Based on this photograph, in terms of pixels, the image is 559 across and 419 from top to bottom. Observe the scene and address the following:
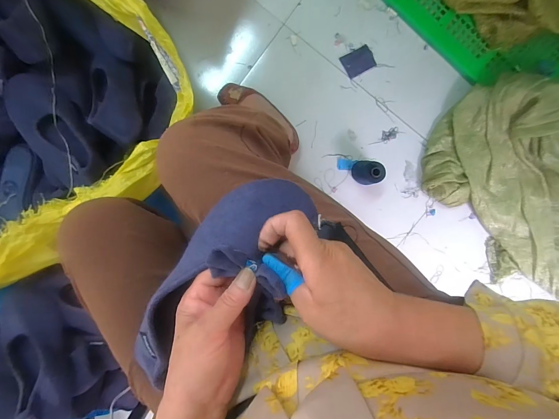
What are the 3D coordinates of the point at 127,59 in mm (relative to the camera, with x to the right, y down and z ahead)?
(-308, -306, 586)

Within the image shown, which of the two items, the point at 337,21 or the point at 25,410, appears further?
the point at 337,21

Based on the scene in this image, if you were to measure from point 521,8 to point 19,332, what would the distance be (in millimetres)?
1236

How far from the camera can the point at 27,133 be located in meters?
0.533

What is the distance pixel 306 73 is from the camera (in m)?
0.778

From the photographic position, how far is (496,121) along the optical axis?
70.9 cm

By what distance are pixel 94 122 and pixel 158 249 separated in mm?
293

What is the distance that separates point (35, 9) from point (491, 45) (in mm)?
997

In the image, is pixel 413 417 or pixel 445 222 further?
pixel 445 222

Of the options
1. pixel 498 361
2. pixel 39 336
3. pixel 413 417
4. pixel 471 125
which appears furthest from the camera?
pixel 471 125

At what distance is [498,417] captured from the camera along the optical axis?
0.140m

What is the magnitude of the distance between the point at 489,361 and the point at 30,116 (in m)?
0.735

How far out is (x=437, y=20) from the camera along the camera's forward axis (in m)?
0.737

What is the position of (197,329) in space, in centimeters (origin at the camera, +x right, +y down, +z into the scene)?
(-6.5, 9.4, 22.6)

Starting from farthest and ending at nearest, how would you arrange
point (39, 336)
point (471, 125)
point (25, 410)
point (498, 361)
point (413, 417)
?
point (471, 125), point (39, 336), point (25, 410), point (498, 361), point (413, 417)

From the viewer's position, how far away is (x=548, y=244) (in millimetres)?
776

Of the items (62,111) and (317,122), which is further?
(317,122)

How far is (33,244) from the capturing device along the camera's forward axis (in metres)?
0.478

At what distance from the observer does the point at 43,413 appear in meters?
0.445

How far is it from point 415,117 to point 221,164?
2.173 ft

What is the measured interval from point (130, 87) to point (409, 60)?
0.674 metres

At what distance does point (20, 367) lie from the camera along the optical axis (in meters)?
0.487

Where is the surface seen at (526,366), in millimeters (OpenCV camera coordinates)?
(173, 110, 201)
